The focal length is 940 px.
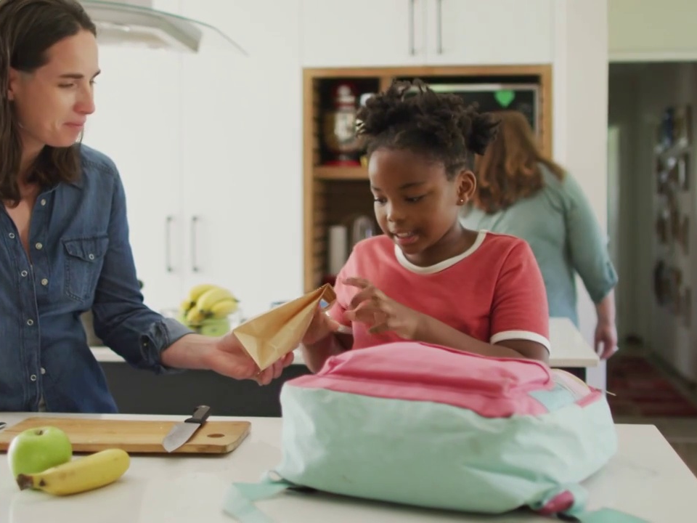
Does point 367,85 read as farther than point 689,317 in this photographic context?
No

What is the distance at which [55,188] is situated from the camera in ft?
5.22

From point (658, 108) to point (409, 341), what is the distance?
635cm

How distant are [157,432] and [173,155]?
8.34 feet

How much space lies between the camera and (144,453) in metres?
1.29

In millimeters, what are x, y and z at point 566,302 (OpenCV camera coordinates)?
(671, 126, 2909)

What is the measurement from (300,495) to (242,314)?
2.25 m

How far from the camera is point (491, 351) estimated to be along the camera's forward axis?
4.71ft

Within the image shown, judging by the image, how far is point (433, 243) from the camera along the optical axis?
1.54m

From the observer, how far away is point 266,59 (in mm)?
3699

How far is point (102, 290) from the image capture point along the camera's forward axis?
5.49ft

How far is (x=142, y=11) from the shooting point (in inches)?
75.2

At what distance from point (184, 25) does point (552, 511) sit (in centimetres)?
142

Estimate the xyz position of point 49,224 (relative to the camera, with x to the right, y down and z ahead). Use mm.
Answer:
(-503, -62, 1580)

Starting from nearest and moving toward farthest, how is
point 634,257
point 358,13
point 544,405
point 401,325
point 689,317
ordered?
point 544,405 < point 401,325 < point 358,13 < point 689,317 < point 634,257

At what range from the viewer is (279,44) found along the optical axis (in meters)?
3.69

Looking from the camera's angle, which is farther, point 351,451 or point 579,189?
point 579,189

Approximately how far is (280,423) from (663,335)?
637 cm

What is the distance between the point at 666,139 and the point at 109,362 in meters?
5.42

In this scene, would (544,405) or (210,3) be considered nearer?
(544,405)

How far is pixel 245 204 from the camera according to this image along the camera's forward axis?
3756 mm

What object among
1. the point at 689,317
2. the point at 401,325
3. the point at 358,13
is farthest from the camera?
the point at 689,317

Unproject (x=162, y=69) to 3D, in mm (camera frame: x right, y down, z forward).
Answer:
(-739, -765, 3743)
